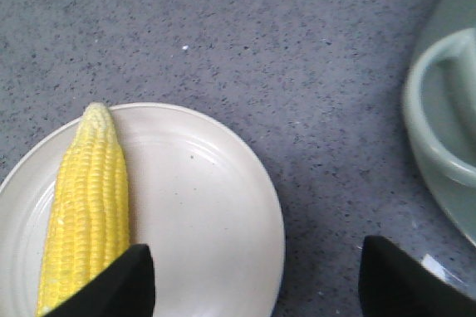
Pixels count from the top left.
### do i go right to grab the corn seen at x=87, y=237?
no

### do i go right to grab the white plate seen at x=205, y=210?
no

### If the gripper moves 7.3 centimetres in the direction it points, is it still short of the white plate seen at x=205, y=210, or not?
yes

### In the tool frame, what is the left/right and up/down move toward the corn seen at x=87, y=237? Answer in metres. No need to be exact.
0.09 metres left / 0.05 metres down

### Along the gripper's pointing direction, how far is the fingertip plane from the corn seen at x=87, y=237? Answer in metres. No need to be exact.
about 0.11 metres

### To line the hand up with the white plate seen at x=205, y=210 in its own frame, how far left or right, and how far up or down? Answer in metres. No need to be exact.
0.03 metres left / 0.06 metres down

